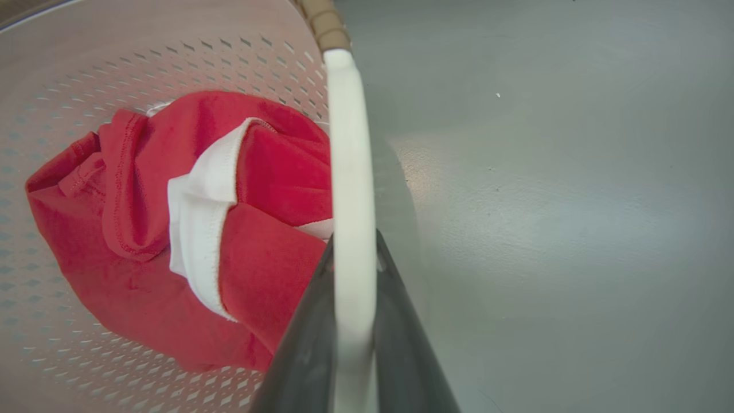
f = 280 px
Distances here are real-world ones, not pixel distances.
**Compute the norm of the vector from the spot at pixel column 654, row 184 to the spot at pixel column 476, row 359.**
0.169 m

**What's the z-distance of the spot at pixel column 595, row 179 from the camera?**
0.187 m

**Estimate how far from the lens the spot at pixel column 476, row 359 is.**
0.208 m

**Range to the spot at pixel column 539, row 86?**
0.194 m

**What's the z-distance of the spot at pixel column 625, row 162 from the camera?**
0.182 m

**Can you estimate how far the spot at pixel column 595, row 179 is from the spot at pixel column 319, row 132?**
0.193 m

